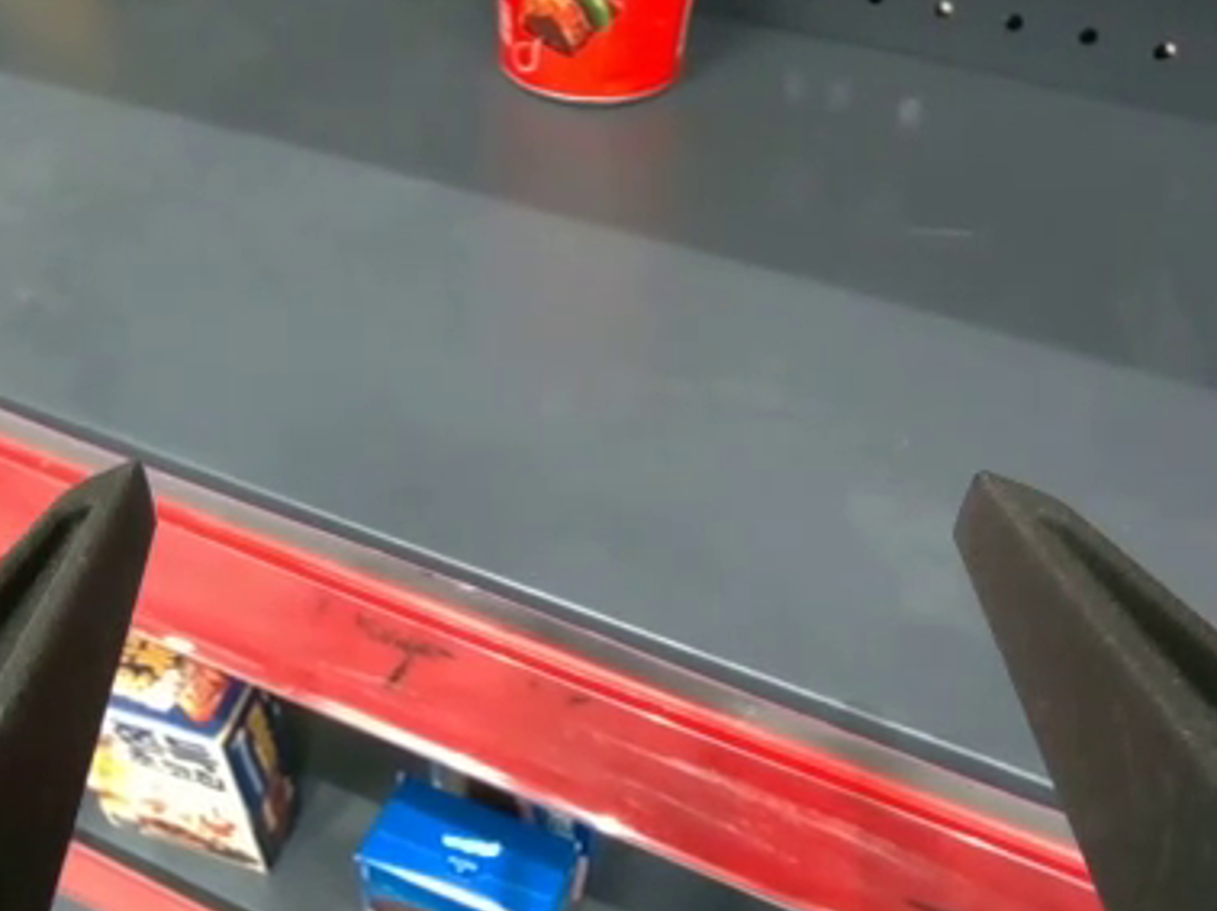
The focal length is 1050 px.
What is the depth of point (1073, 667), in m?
0.100
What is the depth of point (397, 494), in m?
0.267
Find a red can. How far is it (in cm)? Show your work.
Pixel: (597, 8)
Edge pixels: (500, 28), (684, 28)
Apparent size = 684 - 500 = 184 px
Physical size: about 6.6 cm
Distance = focal length * physical size / apparent size = 1050 * 6.6 / 184 = 37.7 cm
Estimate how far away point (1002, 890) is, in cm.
22.1
